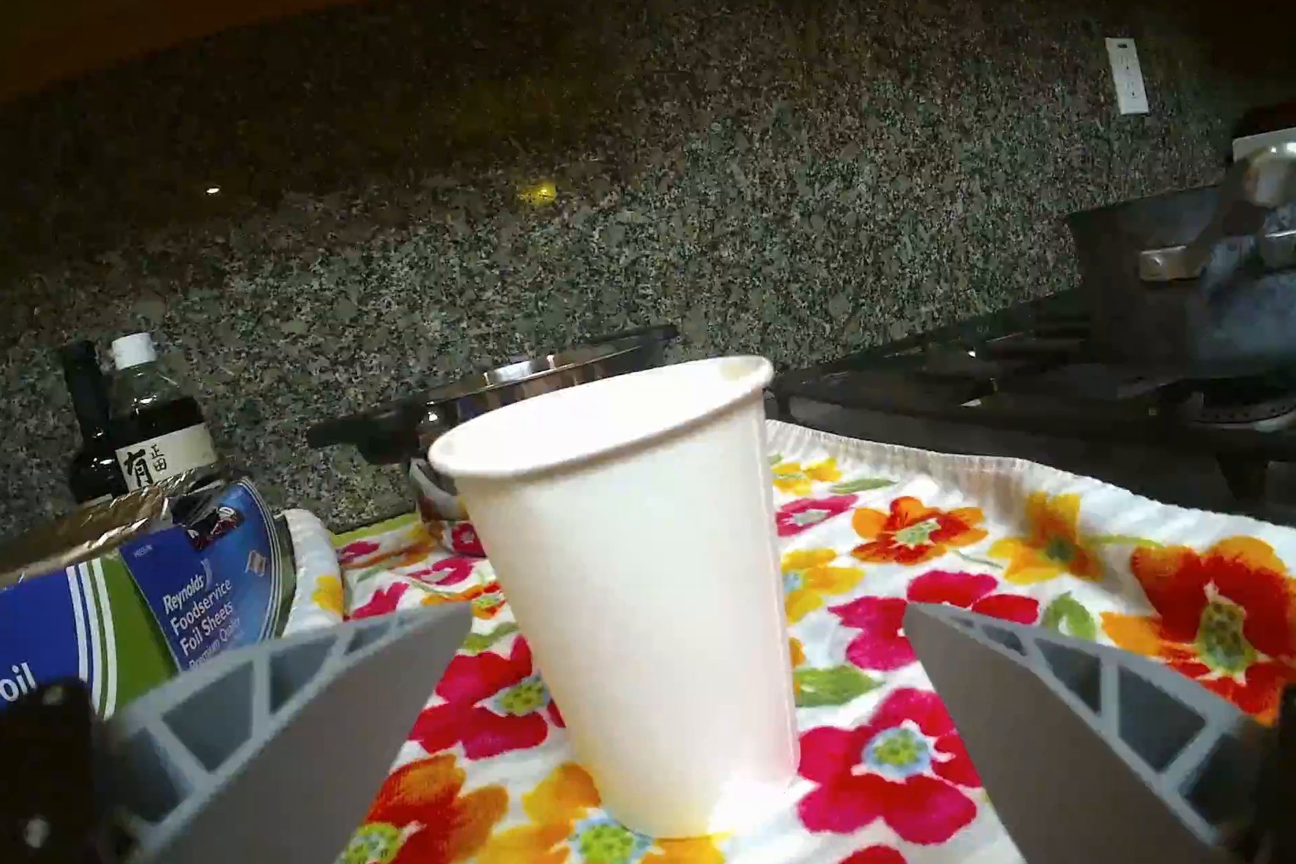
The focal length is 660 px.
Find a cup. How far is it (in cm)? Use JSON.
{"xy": [615, 498], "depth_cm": 12.8}
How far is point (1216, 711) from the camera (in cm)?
6.2
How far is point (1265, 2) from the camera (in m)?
0.933
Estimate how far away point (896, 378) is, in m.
0.530
